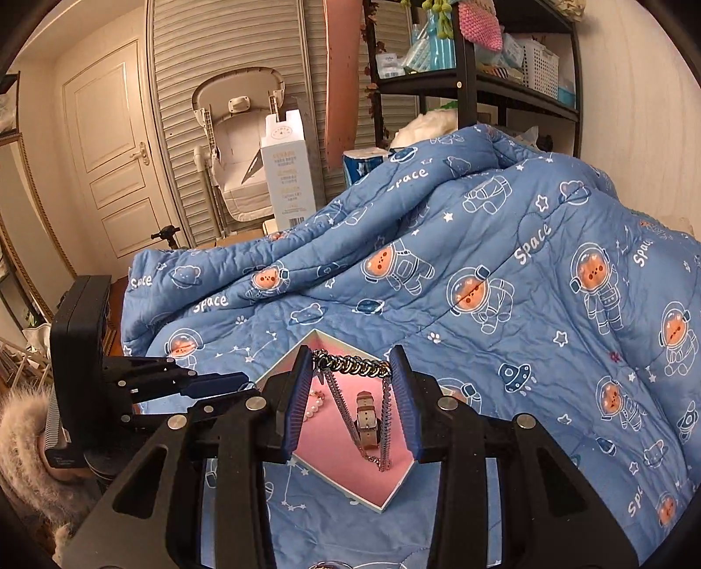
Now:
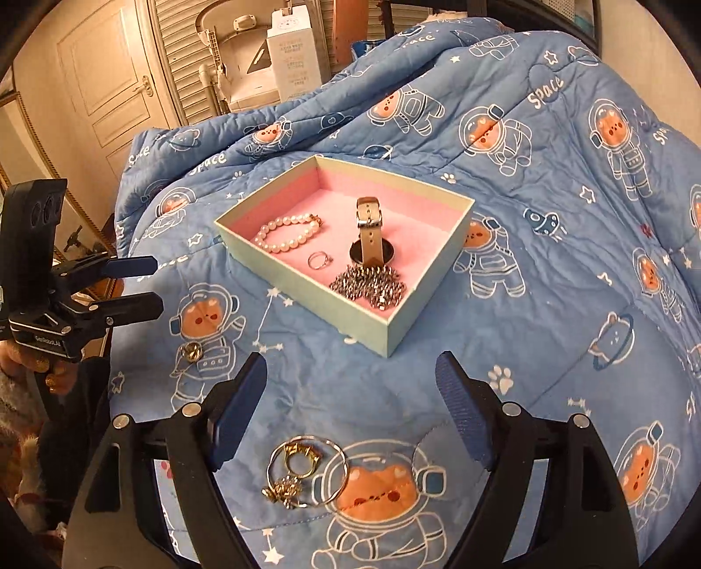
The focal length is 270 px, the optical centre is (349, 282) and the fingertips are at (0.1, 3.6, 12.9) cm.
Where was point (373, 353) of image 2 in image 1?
[371, 511]
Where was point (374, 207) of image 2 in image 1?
[371, 413]
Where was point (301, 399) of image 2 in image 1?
[323, 541]
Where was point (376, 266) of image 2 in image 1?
[372, 447]
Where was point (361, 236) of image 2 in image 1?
[360, 430]
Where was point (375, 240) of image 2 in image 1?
[371, 436]
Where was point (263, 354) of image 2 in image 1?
[292, 512]
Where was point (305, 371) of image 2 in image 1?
[324, 524]
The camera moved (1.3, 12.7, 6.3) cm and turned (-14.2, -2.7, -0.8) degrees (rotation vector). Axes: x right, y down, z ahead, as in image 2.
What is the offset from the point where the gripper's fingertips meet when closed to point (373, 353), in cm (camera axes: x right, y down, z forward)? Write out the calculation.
Match in image 1: (371, 511)
Lens distortion: too large to triangulate
Depth by eye ≈ 18.7 cm
Right of the camera ≈ 1.7 cm
Down from the camera ≈ 5.1 cm
Offset = (right, down, depth) − fingertips = (1.7, 5.1, 18.7) − (0.1, 3.6, 12.9) = (1.6, 1.5, 5.8) cm
Between the fingers? no
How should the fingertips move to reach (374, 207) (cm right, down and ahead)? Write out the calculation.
Match in image 1: (371, 413)
Lens distortion: too large to triangulate
Depth by eye ≈ 20.5 cm
Right of the camera ≈ 1.9 cm
Down from the camera ≈ -5.9 cm
Offset = (right, down, depth) − fingertips = (1.9, -5.9, 20.5) − (0.1, 3.6, 12.9) = (1.8, -9.5, 7.6) cm
Between the fingers? no
